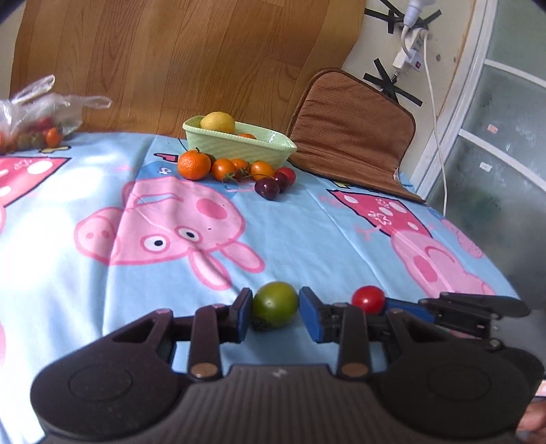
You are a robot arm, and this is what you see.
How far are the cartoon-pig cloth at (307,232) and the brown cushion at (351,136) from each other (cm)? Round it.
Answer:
43
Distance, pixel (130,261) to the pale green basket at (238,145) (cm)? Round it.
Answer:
23
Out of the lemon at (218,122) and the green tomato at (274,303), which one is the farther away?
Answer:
lemon
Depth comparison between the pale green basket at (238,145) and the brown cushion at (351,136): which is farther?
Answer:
brown cushion
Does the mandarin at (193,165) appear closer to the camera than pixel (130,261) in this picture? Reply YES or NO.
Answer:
NO
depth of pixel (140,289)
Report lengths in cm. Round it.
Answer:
15
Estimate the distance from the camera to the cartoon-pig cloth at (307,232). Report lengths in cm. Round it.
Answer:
27
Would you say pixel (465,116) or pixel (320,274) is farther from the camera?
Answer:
pixel (465,116)
